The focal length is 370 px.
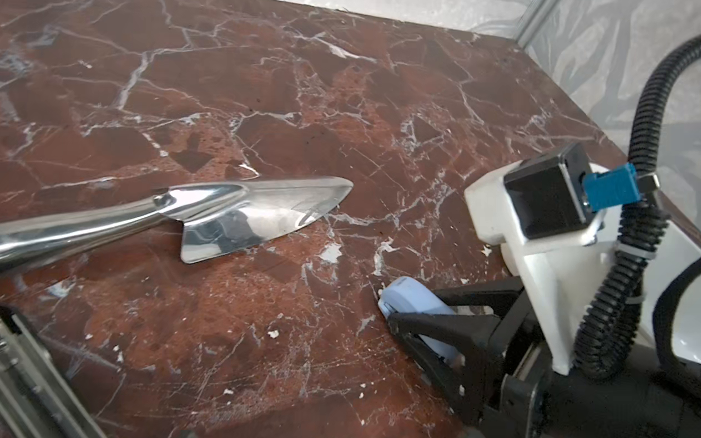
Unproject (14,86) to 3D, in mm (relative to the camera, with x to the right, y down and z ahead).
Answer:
(-254, -93, 270)

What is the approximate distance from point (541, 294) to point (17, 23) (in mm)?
438

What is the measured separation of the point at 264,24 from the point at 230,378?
395 millimetres

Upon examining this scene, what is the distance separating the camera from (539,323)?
0.640ft

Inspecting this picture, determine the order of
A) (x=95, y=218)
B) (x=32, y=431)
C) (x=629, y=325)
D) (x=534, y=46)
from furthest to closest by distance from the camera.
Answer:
(x=534, y=46), (x=95, y=218), (x=629, y=325), (x=32, y=431)

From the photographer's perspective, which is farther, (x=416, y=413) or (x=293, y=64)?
(x=293, y=64)

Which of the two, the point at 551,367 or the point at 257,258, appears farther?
the point at 257,258

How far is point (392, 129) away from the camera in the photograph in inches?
16.61

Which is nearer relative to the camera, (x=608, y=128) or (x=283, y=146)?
(x=283, y=146)

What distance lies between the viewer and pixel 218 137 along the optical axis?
31.6cm

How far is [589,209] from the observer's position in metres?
0.16

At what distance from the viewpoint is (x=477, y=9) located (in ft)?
2.37

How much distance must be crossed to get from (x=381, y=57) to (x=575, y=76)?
44.6 cm

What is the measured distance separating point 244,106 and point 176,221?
0.16m

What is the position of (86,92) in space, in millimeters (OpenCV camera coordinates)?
(-213, -95, 292)

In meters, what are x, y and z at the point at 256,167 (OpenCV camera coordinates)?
(-0.080, -0.040, 0.312)

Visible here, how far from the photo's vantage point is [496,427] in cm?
18.7

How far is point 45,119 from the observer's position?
26.3 centimetres

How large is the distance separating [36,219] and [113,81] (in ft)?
0.54

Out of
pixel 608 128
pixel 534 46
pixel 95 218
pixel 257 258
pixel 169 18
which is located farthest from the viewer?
pixel 534 46

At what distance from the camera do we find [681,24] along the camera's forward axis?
2.017 ft

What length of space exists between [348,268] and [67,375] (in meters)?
0.18

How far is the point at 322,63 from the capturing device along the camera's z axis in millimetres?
451
